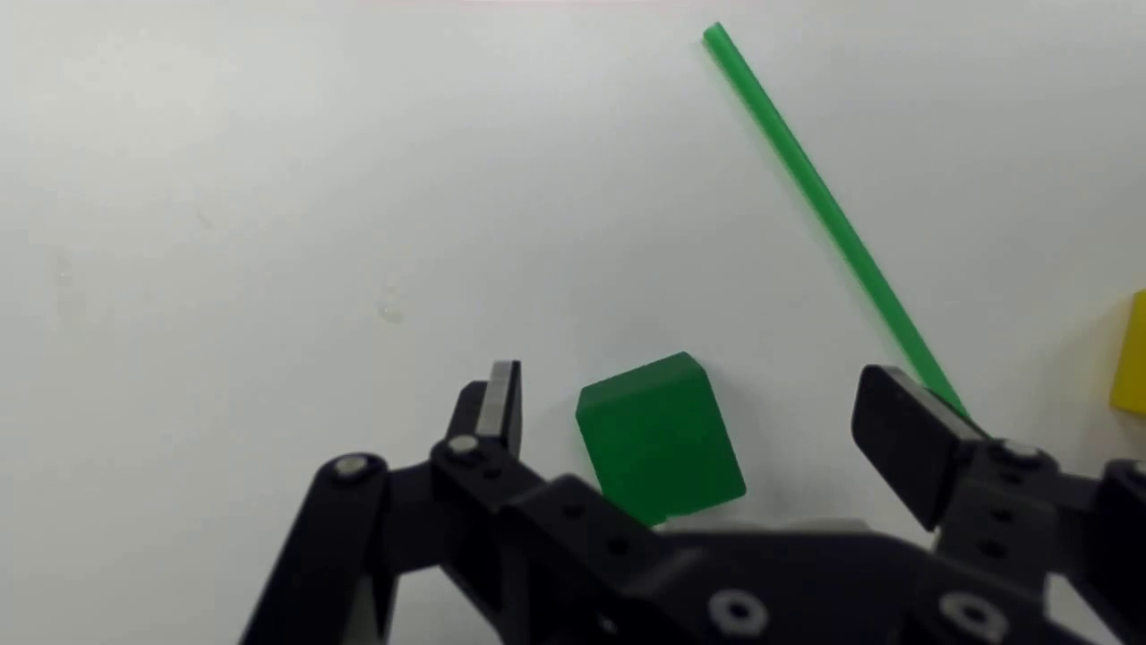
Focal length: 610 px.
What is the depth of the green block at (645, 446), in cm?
21.8
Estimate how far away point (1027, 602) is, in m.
0.071
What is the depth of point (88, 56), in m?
0.279
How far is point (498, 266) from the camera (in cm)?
27.1
